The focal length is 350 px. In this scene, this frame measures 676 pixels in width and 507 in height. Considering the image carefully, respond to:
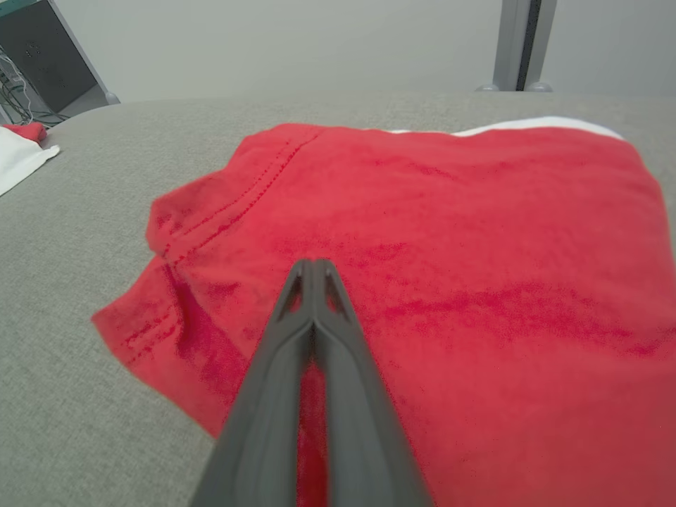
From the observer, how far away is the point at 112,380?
0.473ft

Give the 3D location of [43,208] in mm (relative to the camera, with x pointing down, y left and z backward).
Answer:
(-37, 242, -264)

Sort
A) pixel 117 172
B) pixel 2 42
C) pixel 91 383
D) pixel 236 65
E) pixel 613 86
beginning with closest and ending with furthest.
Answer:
pixel 91 383, pixel 117 172, pixel 613 86, pixel 236 65, pixel 2 42

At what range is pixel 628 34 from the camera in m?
0.428

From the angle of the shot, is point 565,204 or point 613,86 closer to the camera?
point 565,204

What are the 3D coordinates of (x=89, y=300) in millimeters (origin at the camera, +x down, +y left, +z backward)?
(26, 136, -179)

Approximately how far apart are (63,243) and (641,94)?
675 millimetres

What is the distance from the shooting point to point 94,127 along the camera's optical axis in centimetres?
38.9

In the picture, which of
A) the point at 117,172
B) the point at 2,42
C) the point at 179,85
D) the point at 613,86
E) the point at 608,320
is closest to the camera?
the point at 608,320

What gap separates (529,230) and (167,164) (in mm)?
266

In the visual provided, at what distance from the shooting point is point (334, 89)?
628mm

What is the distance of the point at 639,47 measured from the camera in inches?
16.99

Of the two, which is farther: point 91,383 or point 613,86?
point 613,86

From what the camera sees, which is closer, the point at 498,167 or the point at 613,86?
the point at 498,167

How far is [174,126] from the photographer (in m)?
0.341

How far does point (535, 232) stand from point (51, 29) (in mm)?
2214

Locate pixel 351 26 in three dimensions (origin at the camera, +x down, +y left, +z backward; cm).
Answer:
(-36.1, -2.2, -54.0)

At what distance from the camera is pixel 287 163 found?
0.149m

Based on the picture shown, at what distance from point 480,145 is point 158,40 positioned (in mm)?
828

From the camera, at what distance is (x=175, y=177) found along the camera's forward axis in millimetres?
253

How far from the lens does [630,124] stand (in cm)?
21.4

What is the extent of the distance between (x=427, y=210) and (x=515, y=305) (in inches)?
1.58

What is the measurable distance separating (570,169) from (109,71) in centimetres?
107.8
